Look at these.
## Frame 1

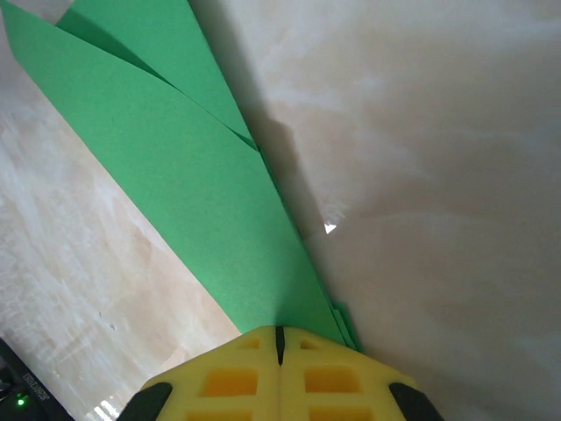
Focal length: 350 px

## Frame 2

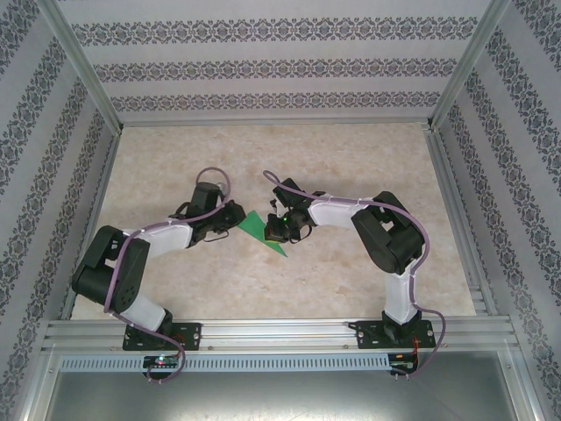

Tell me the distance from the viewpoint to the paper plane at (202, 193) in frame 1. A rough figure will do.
88 mm

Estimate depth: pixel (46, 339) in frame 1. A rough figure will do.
257 mm

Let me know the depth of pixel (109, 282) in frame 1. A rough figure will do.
151 mm

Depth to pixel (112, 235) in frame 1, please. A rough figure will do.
133 mm

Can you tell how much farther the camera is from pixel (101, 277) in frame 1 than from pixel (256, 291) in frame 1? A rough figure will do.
64 mm

